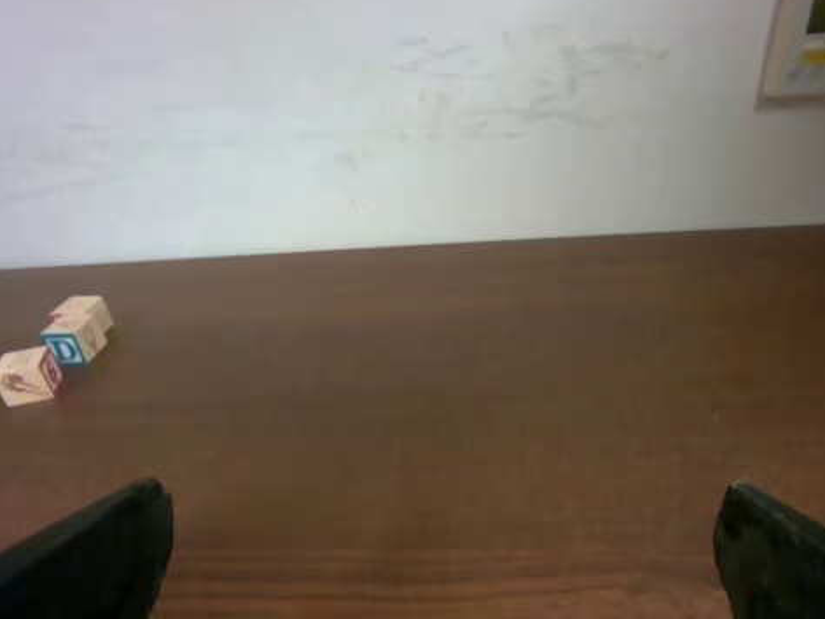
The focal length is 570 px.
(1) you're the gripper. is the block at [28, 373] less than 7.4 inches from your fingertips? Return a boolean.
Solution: False
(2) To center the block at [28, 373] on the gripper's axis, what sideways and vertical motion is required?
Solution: Left: 11.7 inches, down: 5.6 inches
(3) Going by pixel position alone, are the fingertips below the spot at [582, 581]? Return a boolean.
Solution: False
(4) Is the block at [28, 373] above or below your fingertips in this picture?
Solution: Above
